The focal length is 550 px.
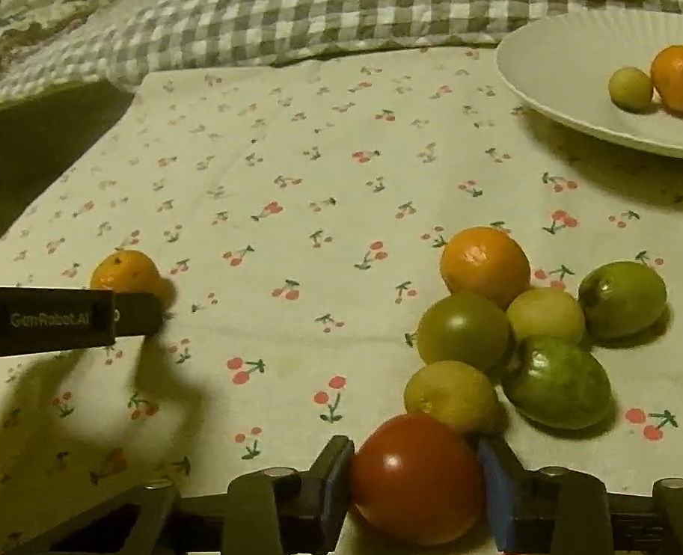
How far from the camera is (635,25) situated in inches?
12.70

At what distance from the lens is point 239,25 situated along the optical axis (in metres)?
0.472

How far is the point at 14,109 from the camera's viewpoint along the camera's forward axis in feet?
2.062

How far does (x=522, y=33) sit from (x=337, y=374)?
250mm

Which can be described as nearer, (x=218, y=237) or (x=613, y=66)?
(x=218, y=237)

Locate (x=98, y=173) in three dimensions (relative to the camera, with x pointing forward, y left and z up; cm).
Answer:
(39.8, 18.9, 8.1)

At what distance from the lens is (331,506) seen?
0.100 metres

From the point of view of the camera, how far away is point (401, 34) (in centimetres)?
41.7

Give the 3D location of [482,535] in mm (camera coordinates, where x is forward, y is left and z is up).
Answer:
(140, -38, -72)

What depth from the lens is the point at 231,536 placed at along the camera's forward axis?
0.247 feet

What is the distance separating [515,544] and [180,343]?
0.588 feet

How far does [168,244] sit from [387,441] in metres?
0.212

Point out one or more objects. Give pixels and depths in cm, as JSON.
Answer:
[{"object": "white plate", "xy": [569, 44], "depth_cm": 32.0}, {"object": "red tomato", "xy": [417, 479], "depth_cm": 11.5}]

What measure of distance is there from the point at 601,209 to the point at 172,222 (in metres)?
0.230

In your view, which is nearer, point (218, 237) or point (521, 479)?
point (521, 479)

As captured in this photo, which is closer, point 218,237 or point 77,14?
point 218,237

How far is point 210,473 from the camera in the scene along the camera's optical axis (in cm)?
18.2

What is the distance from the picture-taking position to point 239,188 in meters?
0.322
